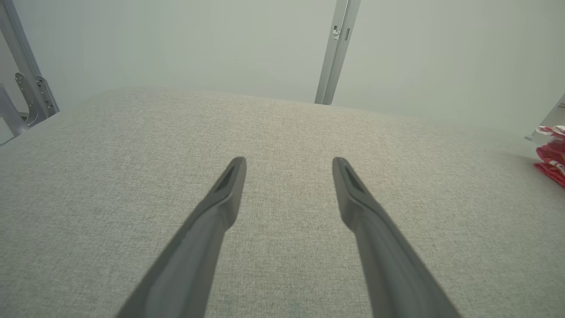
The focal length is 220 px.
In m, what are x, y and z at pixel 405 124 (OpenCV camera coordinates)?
(0.250, -0.052, 0.442)

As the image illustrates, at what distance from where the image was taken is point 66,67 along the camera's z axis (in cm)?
70.6

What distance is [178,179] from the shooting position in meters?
0.23

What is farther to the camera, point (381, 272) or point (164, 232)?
point (164, 232)

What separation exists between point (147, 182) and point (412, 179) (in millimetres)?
320

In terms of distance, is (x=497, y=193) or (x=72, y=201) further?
(x=497, y=193)

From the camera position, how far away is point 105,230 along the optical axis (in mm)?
179

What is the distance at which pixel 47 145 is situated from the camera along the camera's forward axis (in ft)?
0.84

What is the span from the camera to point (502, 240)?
0.737 feet

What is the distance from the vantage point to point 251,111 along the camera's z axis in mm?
385

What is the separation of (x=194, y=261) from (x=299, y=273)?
14.1 cm

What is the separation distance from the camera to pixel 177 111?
352mm

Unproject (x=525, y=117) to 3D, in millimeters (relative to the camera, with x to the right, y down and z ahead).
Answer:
(1019, -135, 862)

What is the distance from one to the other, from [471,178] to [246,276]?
33.7 cm

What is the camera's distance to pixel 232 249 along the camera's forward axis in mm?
183

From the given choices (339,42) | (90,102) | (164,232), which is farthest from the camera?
(339,42)

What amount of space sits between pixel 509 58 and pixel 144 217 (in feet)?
3.74

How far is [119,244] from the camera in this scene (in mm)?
172

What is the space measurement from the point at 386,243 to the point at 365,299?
0.471 ft

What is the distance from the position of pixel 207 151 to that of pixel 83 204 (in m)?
0.13

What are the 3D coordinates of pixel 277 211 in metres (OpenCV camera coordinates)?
(-0.006, 0.062, 0.217)

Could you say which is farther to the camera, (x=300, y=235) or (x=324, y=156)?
(x=324, y=156)

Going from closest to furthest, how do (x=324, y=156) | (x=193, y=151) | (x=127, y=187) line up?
1. (x=127, y=187)
2. (x=193, y=151)
3. (x=324, y=156)
